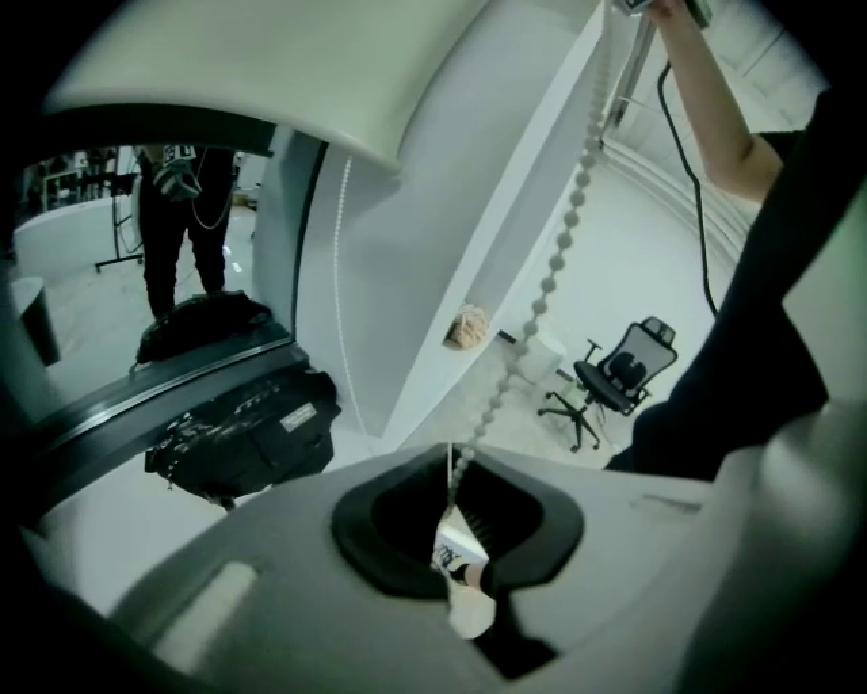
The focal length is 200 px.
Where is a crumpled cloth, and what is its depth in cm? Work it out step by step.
Location: (472, 324)
Edge pixels: (459, 348), (479, 308)
Span in pixels = √((479 - 459)² + (348 - 308)²) = 45 px
Actual span ≈ 21.4 cm
Depth = focal length · actual span / span in pixels = 200 · 21.4 / 45 = 95.1 cm
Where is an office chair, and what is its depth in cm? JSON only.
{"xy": [618, 380], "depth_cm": 149.9}
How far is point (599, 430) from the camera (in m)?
1.820
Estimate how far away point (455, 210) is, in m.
0.221
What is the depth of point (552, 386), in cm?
216.3
